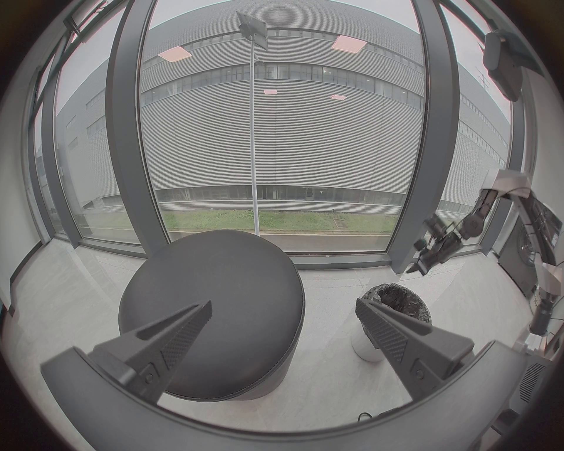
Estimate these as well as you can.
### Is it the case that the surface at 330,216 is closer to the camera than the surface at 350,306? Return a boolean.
false

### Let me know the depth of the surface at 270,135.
roughly 22.1 inches

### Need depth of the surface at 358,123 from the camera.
roughly 20.8 inches

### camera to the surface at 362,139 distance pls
roughly 22.2 inches

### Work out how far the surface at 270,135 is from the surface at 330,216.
roughly 18.8 inches

